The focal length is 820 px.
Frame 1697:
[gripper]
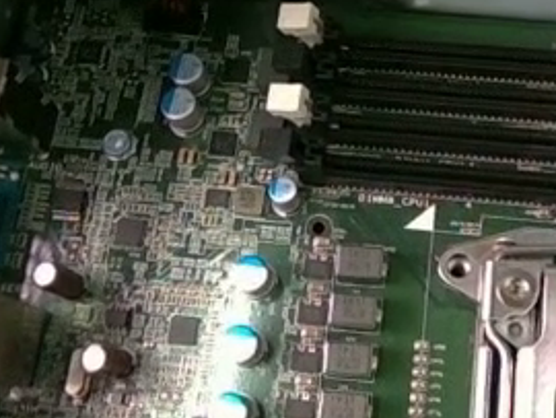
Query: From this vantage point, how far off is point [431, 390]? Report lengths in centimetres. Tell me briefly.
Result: The distance from the camera to point [431, 390] is 17.2 centimetres.
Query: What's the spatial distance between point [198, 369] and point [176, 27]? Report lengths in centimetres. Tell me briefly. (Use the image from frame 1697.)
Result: Going straight from point [198, 369] to point [176, 27] covers 8.4 centimetres.
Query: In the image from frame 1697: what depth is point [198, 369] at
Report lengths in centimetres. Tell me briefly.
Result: Point [198, 369] lies at roughly 18.2 centimetres from the camera.
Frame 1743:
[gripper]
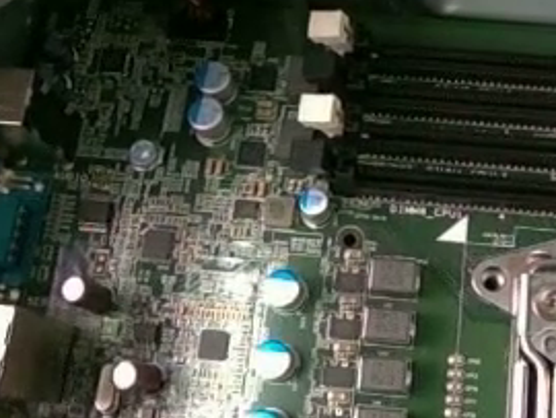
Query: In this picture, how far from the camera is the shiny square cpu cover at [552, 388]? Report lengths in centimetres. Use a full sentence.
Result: The distance between the lens and the shiny square cpu cover at [552, 388] is 16.2 centimetres.
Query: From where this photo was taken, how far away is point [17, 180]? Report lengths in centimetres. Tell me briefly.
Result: Judging by eye, point [17, 180] is 19.7 centimetres from the camera.
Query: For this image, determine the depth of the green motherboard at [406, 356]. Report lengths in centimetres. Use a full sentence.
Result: The z-distance from the camera to the green motherboard at [406, 356] is 17.2 centimetres.
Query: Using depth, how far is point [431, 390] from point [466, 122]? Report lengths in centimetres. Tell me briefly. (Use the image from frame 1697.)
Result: The Euclidean distance from point [431, 390] to point [466, 122] measures 6.1 centimetres.
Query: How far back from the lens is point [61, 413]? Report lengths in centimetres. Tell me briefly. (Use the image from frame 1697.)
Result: Looking through the camera, point [61, 413] is about 18.5 centimetres away.
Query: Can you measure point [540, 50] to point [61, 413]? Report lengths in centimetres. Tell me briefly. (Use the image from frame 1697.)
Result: From point [540, 50] to point [61, 413] it is 13.6 centimetres.
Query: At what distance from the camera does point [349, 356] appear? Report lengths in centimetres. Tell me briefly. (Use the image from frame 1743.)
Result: Point [349, 356] is at a depth of 17.5 centimetres.
